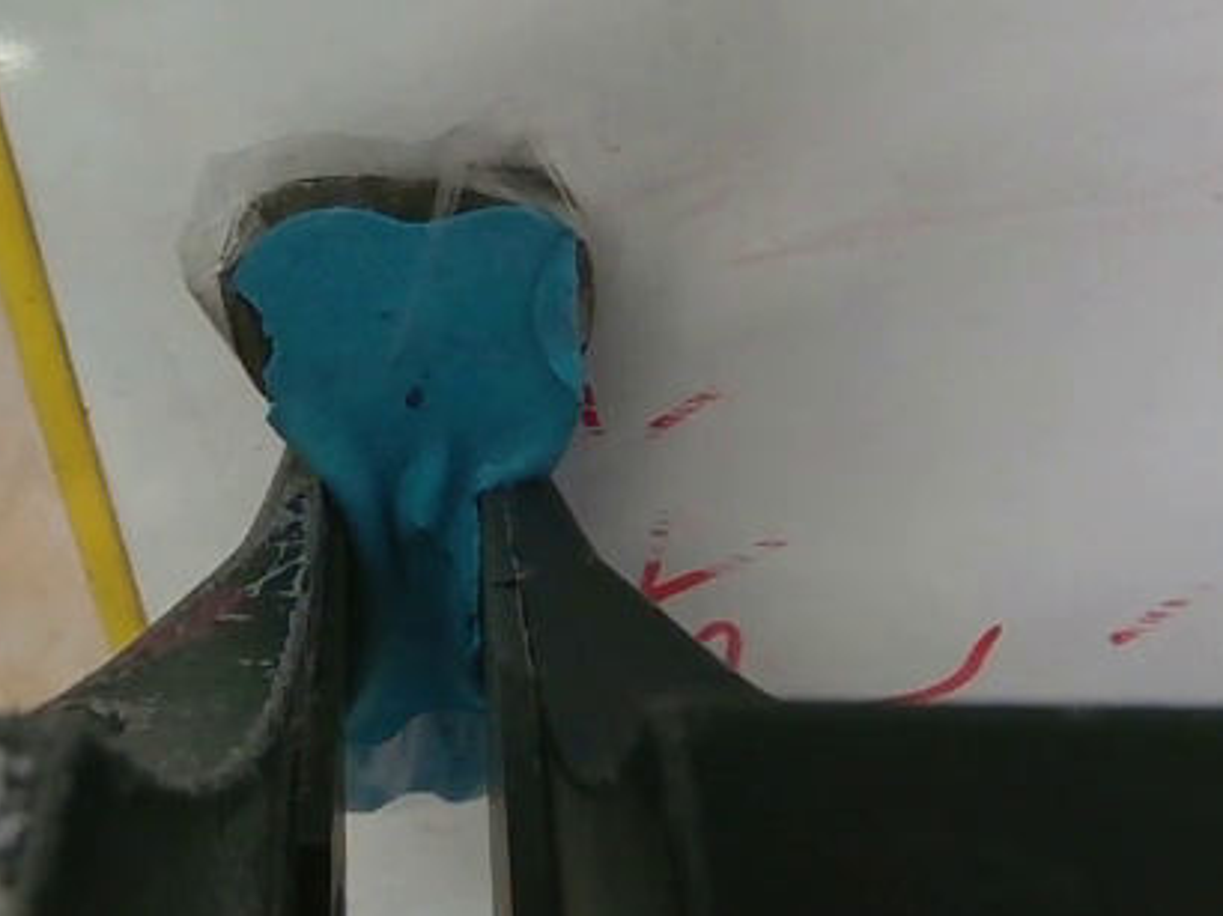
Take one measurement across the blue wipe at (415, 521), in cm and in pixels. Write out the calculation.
Real size ≈ 5.4 cm
Opposite edges: (404, 221), (425, 788)
Size in the image = √((425 - 404)² + (788 - 221)²) = 567 px
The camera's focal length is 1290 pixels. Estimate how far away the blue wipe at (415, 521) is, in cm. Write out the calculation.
Distance = focal length · real size / size in the image = 1290 · 5.4 / 567 = 12.3 cm
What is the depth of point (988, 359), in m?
0.141
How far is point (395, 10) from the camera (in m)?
0.126
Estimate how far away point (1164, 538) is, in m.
0.147
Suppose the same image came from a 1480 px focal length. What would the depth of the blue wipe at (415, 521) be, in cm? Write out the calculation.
Distance = focal length · real size / size in the image = 1480 · 5.4 / 567 = 14.1 cm
